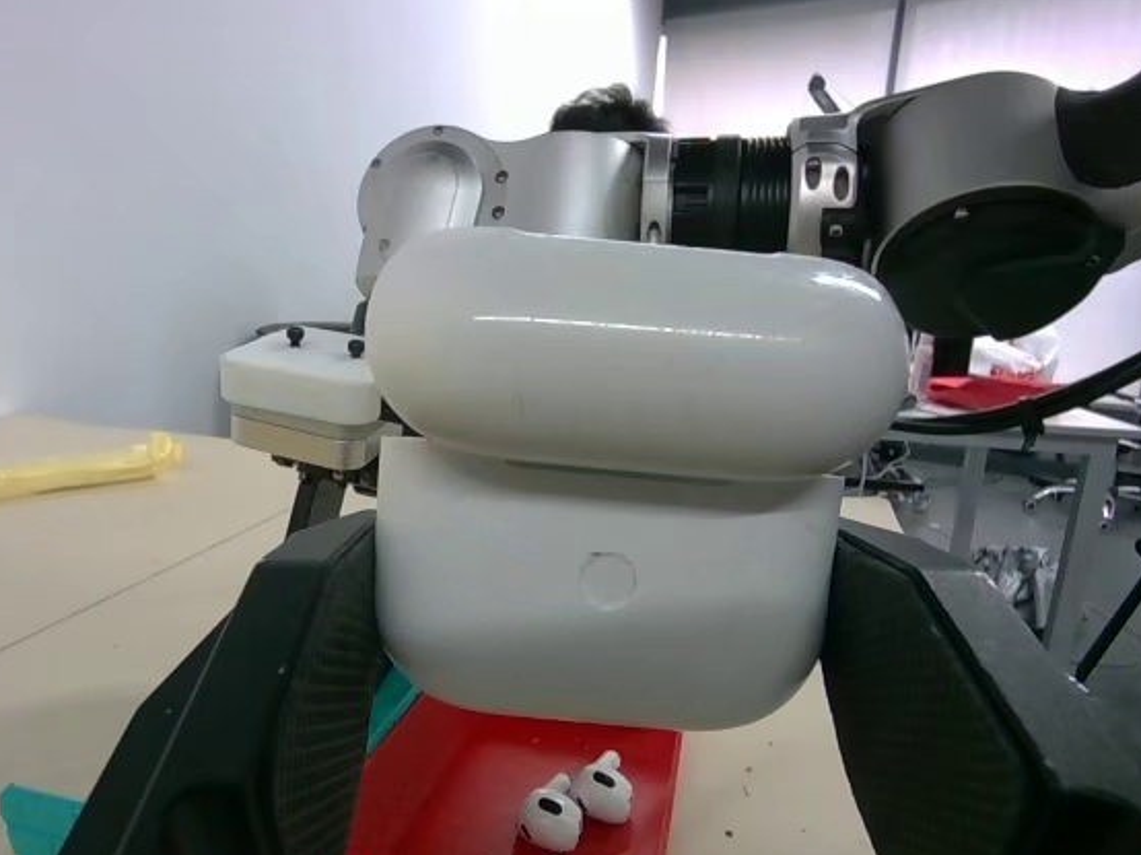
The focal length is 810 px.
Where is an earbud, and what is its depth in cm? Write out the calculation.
Location: (552, 816)
Opposite edges: (550, 781), (550, 849)
Size in pixels = 849 - 781 = 68 px
Real size ≈ 2.1 cm
Distance = focal length · real size / size in pixels = 810 · 2.1 / 68 = 25.0 cm
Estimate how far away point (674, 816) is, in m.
0.269
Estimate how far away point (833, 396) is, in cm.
7.6
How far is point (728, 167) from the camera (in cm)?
25.0
